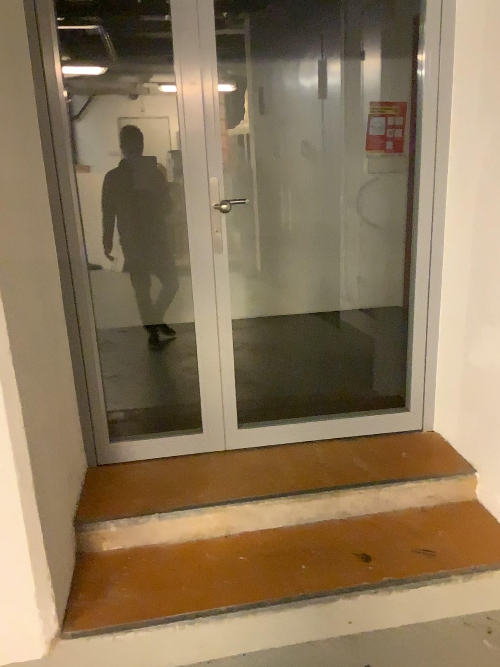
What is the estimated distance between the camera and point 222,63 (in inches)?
164

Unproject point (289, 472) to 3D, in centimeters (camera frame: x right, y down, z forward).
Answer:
(16, 56, 239)

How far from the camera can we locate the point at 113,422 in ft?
9.64

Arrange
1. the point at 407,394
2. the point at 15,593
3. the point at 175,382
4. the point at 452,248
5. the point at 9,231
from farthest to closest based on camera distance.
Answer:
the point at 175,382 > the point at 407,394 > the point at 452,248 > the point at 15,593 > the point at 9,231

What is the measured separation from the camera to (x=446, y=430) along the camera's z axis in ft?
8.25

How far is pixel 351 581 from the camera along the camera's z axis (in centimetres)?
193

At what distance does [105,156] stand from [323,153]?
252 centimetres

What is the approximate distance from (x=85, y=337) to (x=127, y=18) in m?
2.66

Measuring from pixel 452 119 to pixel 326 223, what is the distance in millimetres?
2375

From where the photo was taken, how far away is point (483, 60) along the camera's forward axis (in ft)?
6.64

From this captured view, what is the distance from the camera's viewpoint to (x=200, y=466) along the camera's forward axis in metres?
2.47

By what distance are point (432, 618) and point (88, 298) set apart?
5.49 feet

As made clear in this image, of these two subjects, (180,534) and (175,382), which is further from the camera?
(175,382)

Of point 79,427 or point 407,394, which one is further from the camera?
point 407,394

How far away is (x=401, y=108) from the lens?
14.7 ft

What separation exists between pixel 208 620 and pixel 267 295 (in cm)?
311

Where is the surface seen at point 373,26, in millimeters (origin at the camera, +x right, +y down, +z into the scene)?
(887, -2192, 4263)

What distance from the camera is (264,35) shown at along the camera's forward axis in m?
4.15

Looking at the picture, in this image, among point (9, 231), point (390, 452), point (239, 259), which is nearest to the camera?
point (9, 231)

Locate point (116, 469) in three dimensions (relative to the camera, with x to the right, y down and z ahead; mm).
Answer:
(-560, 570, 2487)

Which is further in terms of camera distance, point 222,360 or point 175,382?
point 175,382

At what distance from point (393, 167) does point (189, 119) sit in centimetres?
280

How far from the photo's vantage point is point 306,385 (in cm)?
324
